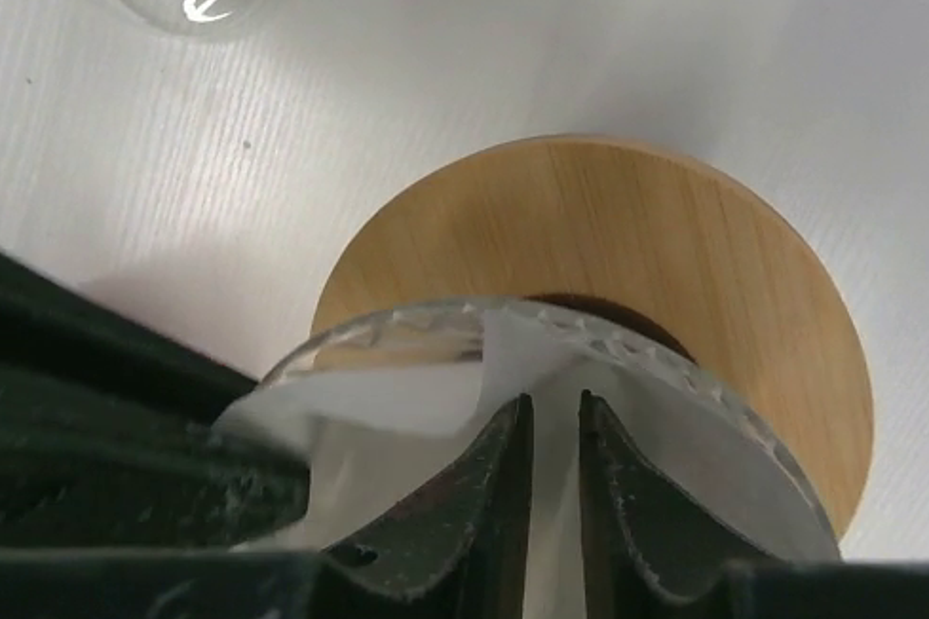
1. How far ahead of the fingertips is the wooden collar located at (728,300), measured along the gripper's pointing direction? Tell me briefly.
0.015 m ahead.
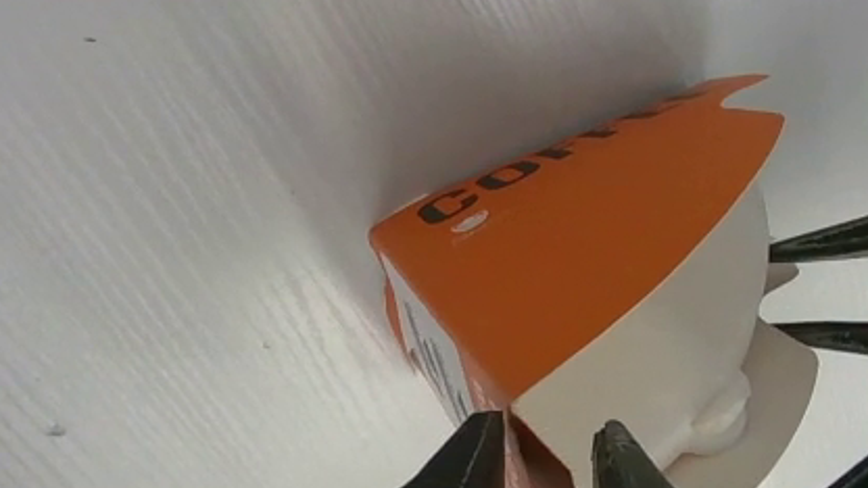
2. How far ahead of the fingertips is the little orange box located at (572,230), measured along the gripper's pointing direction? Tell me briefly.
0.059 m ahead.
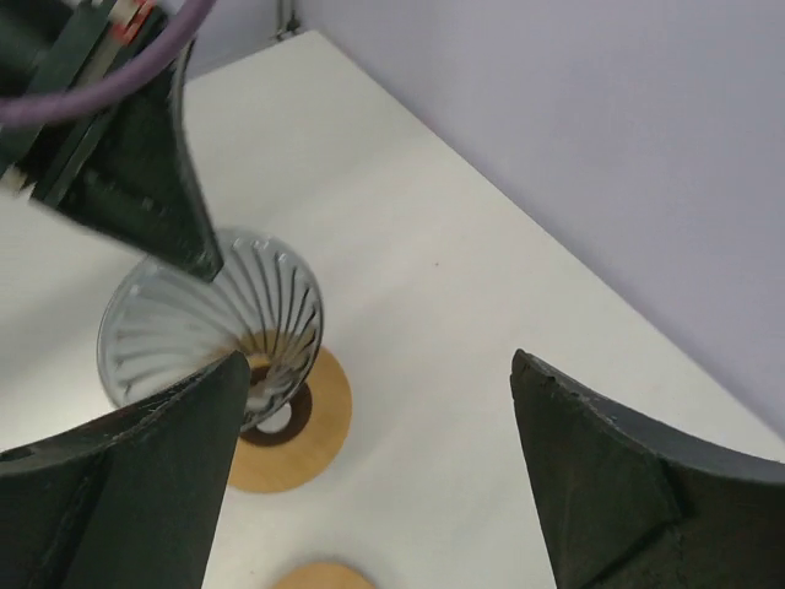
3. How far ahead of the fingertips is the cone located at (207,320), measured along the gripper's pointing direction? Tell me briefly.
0.079 m ahead.
